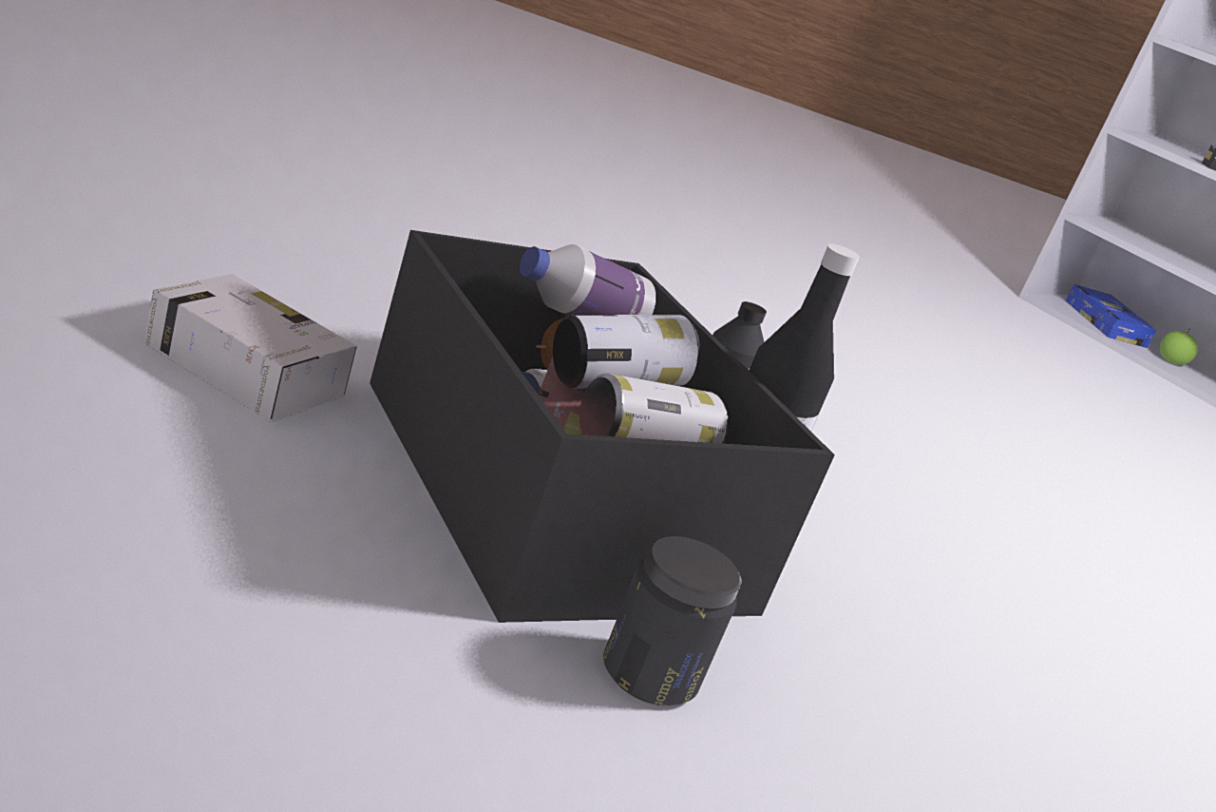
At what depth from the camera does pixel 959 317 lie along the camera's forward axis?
2196 millimetres

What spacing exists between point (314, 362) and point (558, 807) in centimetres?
50.8

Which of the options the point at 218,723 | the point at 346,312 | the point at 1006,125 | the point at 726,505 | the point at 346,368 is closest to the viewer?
the point at 218,723

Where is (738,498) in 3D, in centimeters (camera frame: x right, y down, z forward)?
(10.7, 7.6, 101.7)

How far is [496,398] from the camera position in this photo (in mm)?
1005

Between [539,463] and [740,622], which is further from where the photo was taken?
[740,622]

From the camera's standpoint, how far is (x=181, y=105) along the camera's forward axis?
186.4 cm

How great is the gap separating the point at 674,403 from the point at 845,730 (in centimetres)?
30.7

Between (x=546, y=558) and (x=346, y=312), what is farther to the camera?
(x=346, y=312)

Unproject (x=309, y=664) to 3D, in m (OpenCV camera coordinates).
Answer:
(-0.207, 0.179, 0.864)

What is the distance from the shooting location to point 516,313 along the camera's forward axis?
4.216 ft

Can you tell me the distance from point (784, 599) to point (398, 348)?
1.431ft

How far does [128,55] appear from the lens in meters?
2.000

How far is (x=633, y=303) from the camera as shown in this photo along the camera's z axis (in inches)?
48.35

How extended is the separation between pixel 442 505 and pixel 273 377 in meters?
0.195

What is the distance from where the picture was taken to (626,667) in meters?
0.937

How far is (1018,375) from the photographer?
2.002 metres
